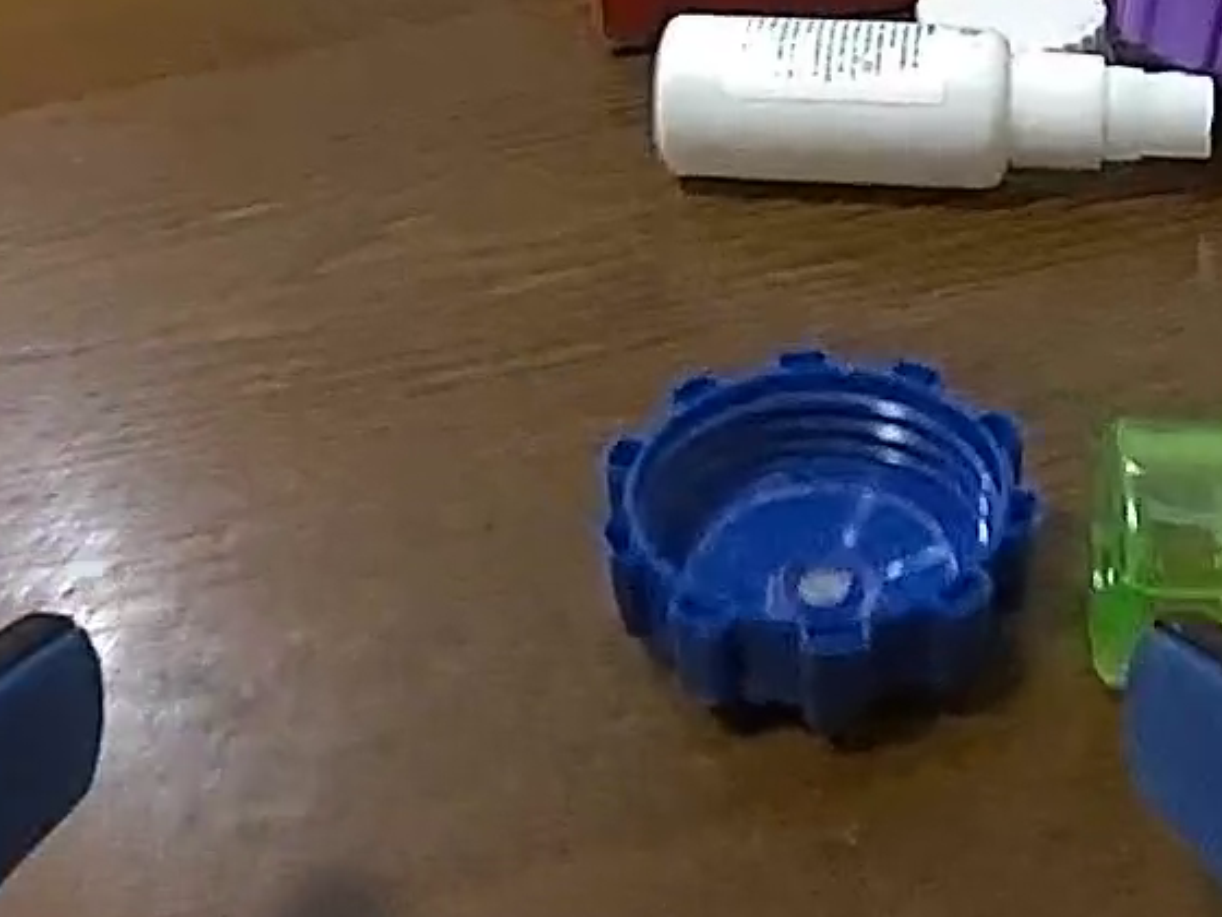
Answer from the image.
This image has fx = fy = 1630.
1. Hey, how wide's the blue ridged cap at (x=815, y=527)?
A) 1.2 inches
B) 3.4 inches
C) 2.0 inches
C
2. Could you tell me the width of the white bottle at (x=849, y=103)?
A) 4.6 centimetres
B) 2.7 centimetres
B
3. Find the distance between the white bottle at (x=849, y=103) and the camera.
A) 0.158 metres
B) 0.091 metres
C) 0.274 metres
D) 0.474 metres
C
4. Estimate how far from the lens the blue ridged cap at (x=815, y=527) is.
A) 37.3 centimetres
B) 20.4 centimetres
B
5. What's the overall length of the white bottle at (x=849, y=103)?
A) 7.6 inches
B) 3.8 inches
B
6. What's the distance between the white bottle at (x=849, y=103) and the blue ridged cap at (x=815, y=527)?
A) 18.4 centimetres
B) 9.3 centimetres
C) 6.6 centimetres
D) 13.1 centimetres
B
